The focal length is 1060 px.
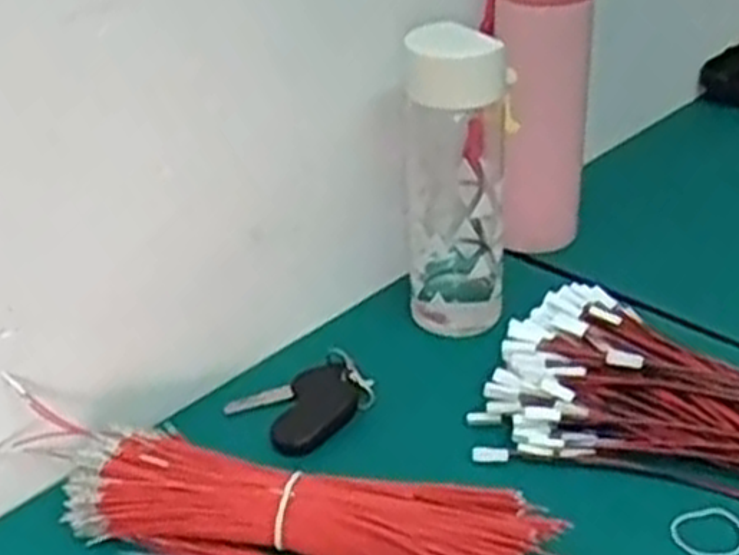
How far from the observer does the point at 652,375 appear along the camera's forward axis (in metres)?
0.578

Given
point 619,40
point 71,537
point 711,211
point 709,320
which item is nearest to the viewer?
point 71,537

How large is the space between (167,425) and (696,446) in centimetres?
29.6

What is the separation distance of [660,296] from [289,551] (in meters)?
0.624

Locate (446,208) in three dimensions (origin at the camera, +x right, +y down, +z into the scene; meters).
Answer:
(0.050, -0.044, 0.684)

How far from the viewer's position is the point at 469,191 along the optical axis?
69.8 centimetres

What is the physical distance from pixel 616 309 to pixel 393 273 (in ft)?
0.465

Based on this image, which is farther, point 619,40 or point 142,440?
point 619,40

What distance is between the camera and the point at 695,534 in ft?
1.699

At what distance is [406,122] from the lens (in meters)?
0.634

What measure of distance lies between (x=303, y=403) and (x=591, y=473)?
17.0 centimetres

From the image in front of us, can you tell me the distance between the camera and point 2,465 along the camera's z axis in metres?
0.551

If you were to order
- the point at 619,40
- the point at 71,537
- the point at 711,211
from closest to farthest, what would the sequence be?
the point at 71,537, the point at 711,211, the point at 619,40

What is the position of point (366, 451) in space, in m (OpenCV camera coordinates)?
(-0.002, 0.099, 0.602)

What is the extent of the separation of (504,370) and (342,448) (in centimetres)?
10.3

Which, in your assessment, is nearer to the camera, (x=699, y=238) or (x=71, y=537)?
(x=71, y=537)

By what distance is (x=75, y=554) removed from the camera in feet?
1.730

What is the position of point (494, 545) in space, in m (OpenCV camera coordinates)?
(0.058, 0.124, 0.483)

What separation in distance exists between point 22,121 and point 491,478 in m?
0.325

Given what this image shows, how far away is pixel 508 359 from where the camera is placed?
23.52 inches

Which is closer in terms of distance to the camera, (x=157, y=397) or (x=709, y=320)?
(x=157, y=397)

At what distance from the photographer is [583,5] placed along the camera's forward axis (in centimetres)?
66.1

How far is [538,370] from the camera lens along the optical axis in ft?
1.923
